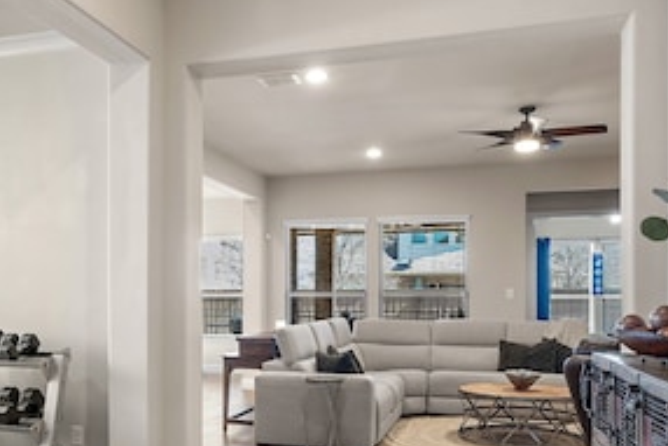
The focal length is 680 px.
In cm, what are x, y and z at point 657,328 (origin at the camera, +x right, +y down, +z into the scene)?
(89, 31, 205)

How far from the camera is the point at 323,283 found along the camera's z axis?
10337 millimetres

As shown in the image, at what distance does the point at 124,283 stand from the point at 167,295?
0.25m

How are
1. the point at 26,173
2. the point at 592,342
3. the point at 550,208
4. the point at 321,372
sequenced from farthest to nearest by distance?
the point at 550,208 > the point at 321,372 > the point at 26,173 > the point at 592,342

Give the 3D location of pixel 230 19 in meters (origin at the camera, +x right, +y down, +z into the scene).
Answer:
(-0.59, -1.08, 3.79)

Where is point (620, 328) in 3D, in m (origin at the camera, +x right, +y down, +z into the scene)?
(0.86, 0.34, 2.23)

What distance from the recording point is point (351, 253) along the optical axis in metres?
10.3

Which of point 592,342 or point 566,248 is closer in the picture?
point 592,342

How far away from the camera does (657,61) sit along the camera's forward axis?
322 centimetres

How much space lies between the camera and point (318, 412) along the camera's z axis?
17.5 feet

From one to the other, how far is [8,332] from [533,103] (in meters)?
5.00

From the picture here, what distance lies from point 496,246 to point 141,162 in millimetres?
6675

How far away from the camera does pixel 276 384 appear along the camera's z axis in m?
5.47

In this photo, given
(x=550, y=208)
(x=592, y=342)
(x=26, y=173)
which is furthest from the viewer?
(x=550, y=208)

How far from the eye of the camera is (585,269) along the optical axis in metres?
9.73

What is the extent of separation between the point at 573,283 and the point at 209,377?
5384 mm

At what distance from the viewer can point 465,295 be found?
9.61 meters

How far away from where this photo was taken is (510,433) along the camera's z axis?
5.94m

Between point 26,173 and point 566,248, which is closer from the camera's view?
point 26,173

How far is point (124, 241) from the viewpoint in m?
3.66

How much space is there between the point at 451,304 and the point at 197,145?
263 inches

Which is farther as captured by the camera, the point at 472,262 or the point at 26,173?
the point at 472,262

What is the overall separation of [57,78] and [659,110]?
3405mm
